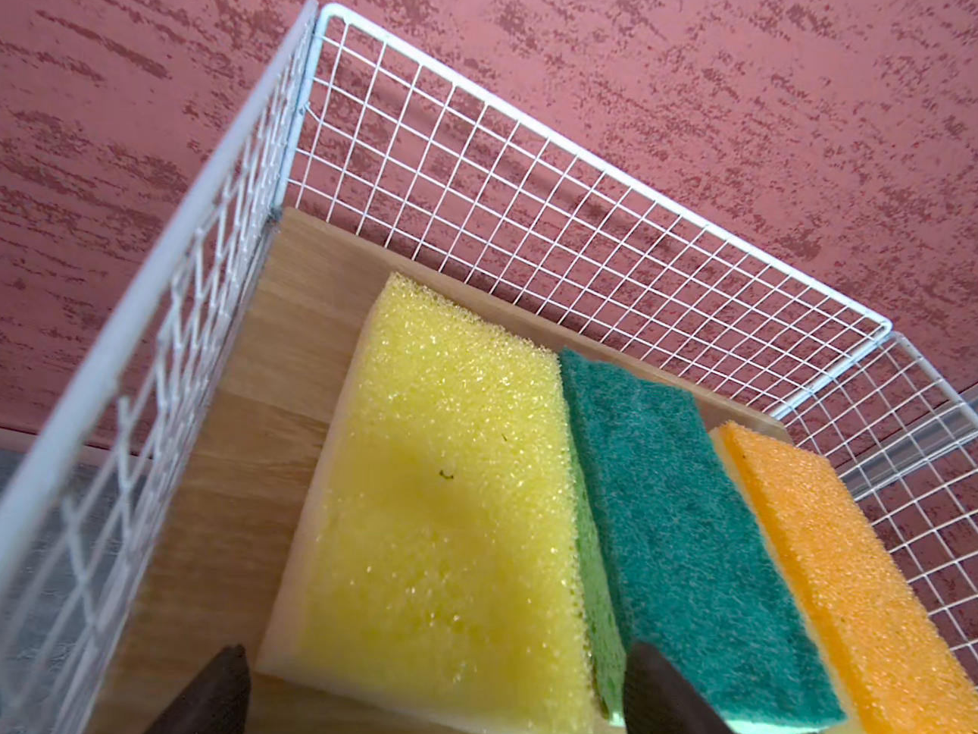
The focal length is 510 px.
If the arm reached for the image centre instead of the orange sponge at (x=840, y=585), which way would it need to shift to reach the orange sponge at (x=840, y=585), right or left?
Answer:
right
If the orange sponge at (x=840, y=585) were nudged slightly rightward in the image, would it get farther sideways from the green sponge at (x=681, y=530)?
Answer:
yes
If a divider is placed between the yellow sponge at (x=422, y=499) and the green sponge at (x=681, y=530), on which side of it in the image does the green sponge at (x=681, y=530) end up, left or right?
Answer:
right
